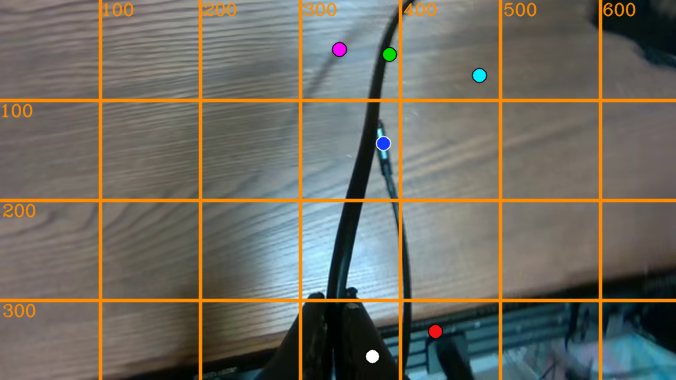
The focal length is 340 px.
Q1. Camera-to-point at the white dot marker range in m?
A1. Looks like 0.062 metres.

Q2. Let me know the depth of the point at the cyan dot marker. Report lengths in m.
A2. 0.296 metres or so.

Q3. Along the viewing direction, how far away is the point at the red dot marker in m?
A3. Maybe 0.385 metres.

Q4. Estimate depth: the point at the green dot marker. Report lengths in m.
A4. Roughly 0.281 metres.

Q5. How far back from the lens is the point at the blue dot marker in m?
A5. Maybe 0.309 metres.

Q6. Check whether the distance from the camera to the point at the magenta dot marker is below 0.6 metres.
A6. yes

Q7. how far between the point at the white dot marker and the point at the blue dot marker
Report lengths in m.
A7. My estimate is 0.260 metres.

